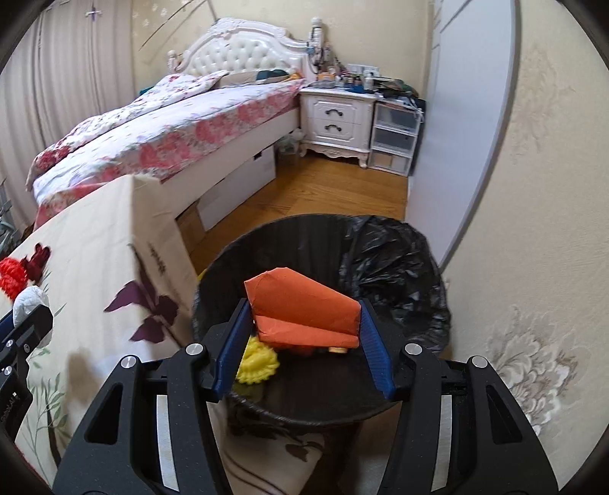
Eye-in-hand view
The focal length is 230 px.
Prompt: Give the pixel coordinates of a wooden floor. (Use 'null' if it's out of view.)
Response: (324, 190)

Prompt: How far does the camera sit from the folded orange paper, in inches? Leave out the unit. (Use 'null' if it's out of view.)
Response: 4

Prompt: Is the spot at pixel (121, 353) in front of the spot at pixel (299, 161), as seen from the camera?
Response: Yes.

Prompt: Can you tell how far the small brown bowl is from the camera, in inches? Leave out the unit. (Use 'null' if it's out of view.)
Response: null

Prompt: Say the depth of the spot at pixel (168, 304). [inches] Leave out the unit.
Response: 8

